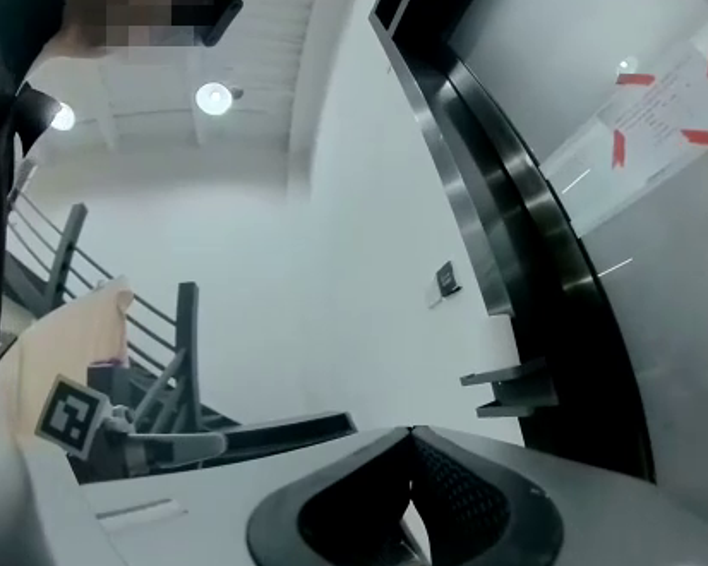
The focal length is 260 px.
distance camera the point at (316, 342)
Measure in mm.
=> 3143 millimetres
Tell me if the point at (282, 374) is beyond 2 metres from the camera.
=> Yes
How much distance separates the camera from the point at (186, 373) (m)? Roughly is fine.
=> 1.91 metres
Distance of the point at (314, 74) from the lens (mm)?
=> 3423 millimetres
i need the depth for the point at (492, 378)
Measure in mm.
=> 402 millimetres
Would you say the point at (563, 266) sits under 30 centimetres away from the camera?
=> No
